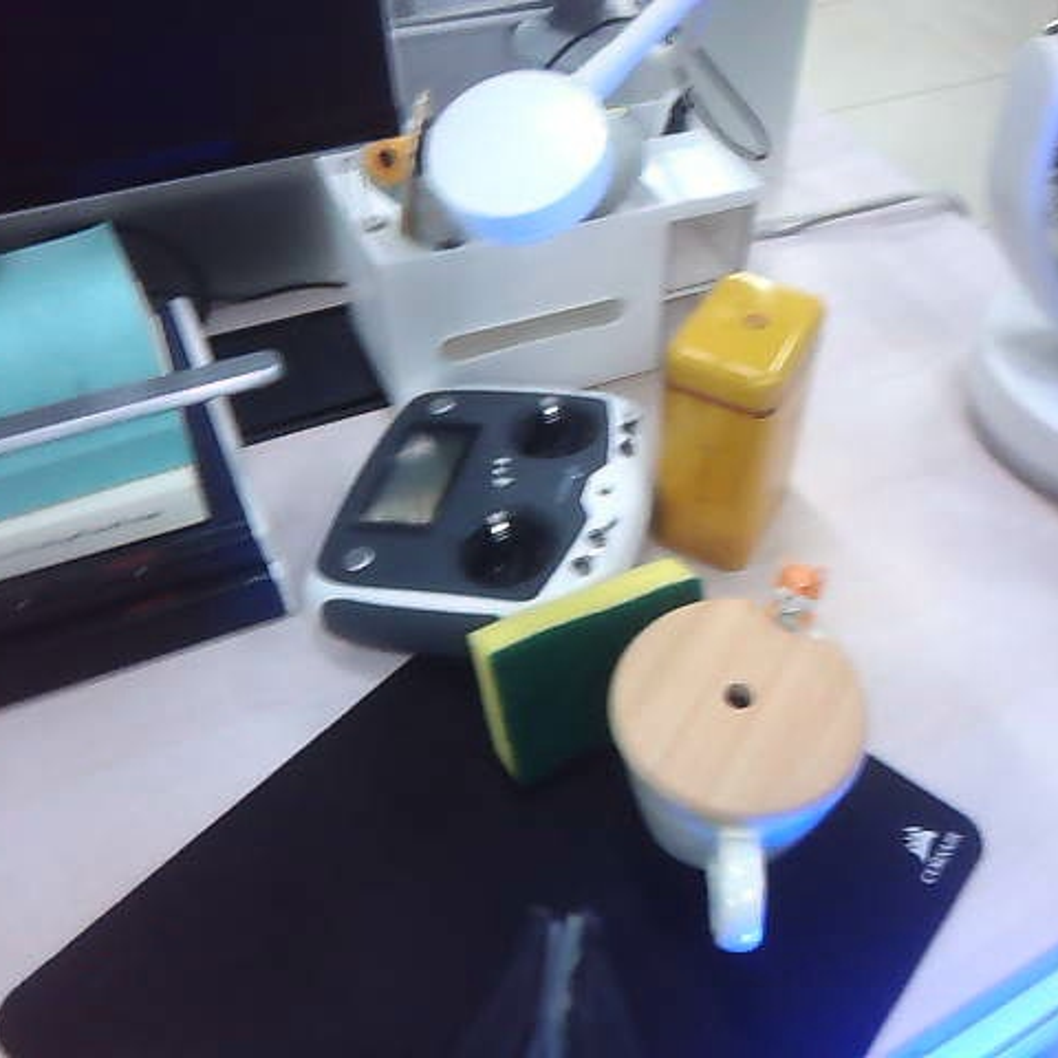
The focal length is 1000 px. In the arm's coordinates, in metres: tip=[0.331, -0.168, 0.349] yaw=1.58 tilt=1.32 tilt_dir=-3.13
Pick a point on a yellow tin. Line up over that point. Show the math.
Yellow tin: at (741, 353)
Going straight down, the gripper lands: below the image
Gap right in the image ≈ 0.045 m
Gap up in the image ≈ 0.359 m
Image right, in the arm's axes = (cos(yaw), sin(yaw)) = (cos(1.58), sin(1.58)) = (-0.009, 1.000)
Image up, in the arm's axes = (-sin(yaw), cos(yaw)) = (-1.000, -0.009)
Move = gap right × image right + gap up × image up = 0.045 × (-0.009, 1.000) + 0.359 × (-1.000, -0.009) = (-0.359, 0.042) m
Target = tip + move = (0.331, -0.168) + (-0.359, 0.042) = (-0.028, -0.126) m
Distance to move = √((-0.359)² + 0.042²) = 0.361 m
Already lined up (within 0.02 m)? 0.361 ≥ 0.02, so no
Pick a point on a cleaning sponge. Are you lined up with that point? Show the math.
Cleaning sponge: at (545, 660)
Going straight down, the gripper lands: below the image
Gap right in the image ≈ -0.041 m
Gap up in the image ≈ 0.232 m
Image right, in the arm's axes = (cos(yaw), sin(yaw)) = (cos(1.58), sin(1.58)) = (-0.009, 1.000)
Image up, in the arm's axes = (-sin(yaw), cos(yaw)) = (-1.000, -0.009)
Move = gap right × image right + gap up × image up = -0.041 × (-0.009, 1.000) + 0.232 × (-1.000, -0.009) = (-0.232, -0.043) m
Target = tip + move = (0.331, -0.168) + (-0.232, -0.043) = (0.099, -0.211) m
Distance to move = √((-0.232)² + (-0.043)²) = 0.236 m
Lined up (within 0.02 m)? 0.236 ≥ 0.02, so no
